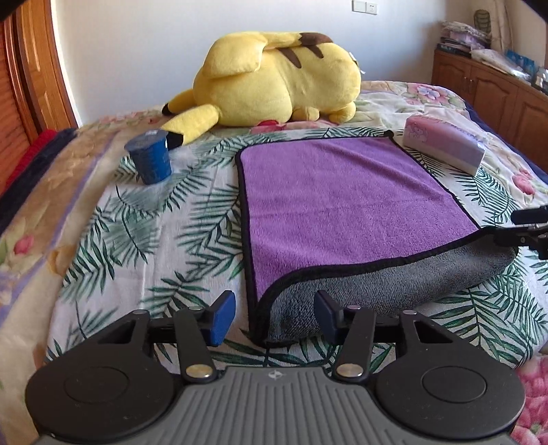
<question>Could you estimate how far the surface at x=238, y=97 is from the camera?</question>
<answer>In camera coordinates, the surface at x=238, y=97 has a depth of 434mm.</answer>
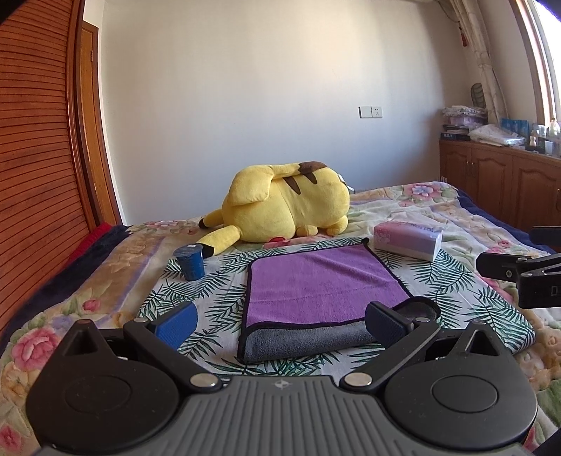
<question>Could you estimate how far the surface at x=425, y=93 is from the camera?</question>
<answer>In camera coordinates, the surface at x=425, y=93 has a depth of 1455mm.</answer>
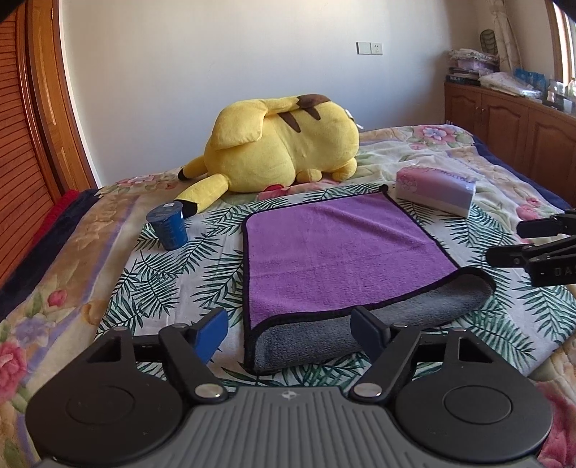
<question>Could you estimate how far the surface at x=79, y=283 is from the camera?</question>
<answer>In camera coordinates, the surface at x=79, y=283 has a depth of 372mm.</answer>
